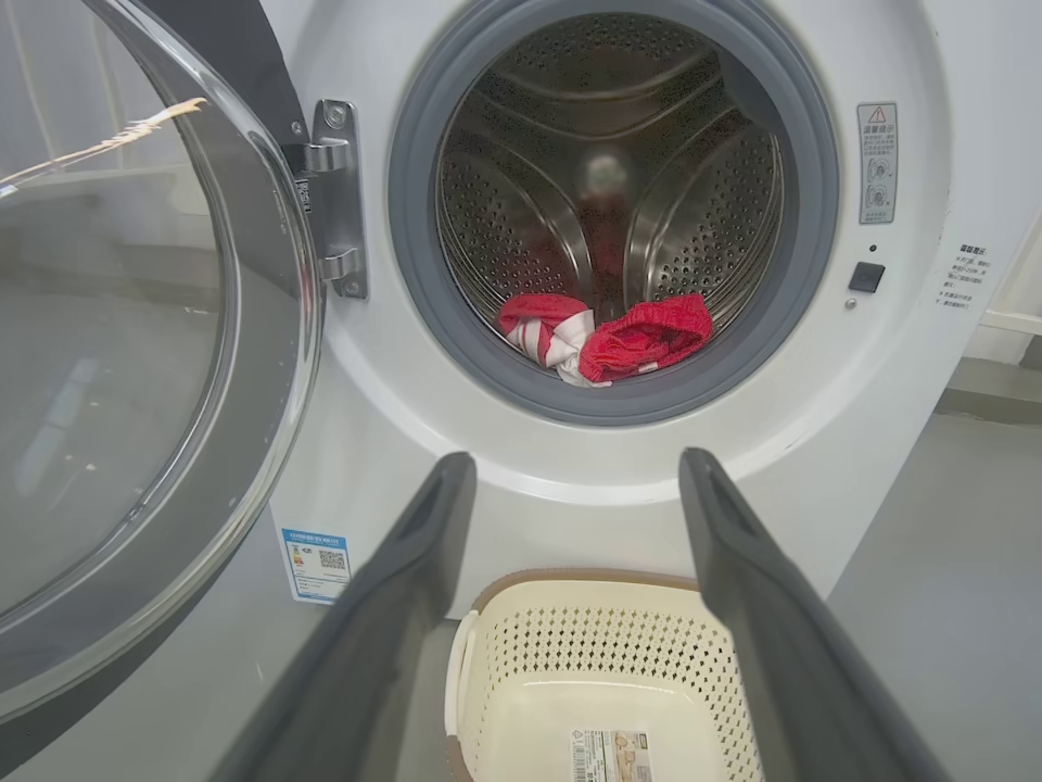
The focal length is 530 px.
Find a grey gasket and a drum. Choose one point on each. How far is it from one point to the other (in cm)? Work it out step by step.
Grey gasket: at (802, 196), depth ≈ 37.9 cm
Drum: at (608, 162), depth ≈ 68.3 cm
Difference across the image ≈ 21.2 cm
Depth difference = 68.3 - 37.9 = 30.4 cm
Distance = sqrt(difference across the image^2 + depth difference^2) = sqrt(21.2^2 + 30.4^2) = 37.1 cm
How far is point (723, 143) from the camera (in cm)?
64.2
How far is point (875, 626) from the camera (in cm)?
71.8
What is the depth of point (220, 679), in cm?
54.1
